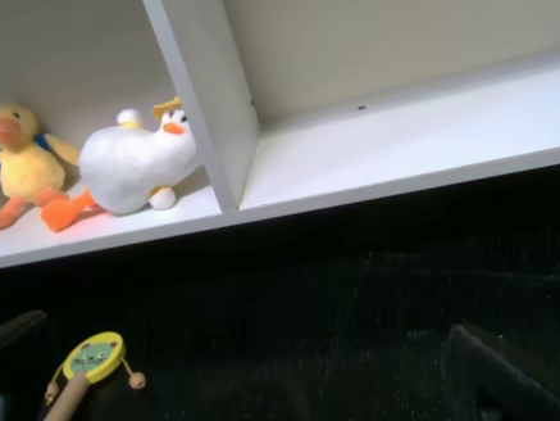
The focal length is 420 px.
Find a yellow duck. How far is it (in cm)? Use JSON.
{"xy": [32, 175], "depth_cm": 44.5}
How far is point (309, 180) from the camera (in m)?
0.332
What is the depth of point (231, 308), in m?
0.357
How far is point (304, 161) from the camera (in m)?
0.368
